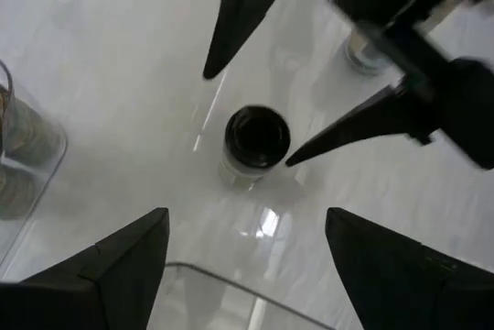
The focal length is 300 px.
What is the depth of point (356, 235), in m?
0.086
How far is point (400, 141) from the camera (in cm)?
31.5
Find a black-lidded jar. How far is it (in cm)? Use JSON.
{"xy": [257, 137], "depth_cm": 19.8}
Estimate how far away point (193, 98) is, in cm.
31.4
